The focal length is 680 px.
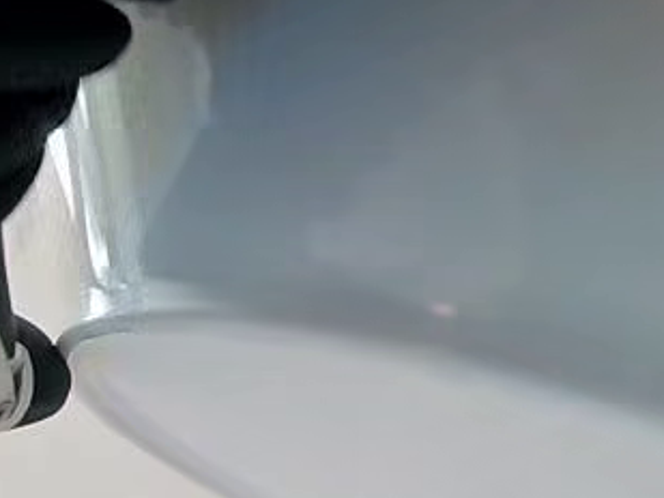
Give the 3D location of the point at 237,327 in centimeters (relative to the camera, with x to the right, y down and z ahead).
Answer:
(-1.1, 0.9, 7.5)

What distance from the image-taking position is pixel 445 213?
0.072m

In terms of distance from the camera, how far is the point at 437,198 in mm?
73

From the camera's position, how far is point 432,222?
7.3 cm

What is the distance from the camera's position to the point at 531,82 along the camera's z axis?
0.070 metres

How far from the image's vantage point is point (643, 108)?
6.8cm

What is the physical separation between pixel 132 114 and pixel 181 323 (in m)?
0.028

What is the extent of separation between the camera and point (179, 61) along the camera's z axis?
78mm

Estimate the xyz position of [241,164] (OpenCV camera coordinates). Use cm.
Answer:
(-1.1, -1.0, 7.9)

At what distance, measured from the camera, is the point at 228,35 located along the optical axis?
7.5 cm

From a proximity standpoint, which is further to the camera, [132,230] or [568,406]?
[132,230]

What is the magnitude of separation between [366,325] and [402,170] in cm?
1.7

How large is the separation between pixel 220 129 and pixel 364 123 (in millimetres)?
18

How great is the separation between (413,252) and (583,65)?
0.024 m

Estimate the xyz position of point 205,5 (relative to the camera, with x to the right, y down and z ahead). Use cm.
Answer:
(-1.4, -2.6, 7.3)

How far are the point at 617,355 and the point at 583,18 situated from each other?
0.032m

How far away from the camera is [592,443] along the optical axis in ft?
0.224

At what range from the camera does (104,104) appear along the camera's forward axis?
8.6cm

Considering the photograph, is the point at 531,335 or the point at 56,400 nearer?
the point at 531,335

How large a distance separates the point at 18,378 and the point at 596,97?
79 millimetres
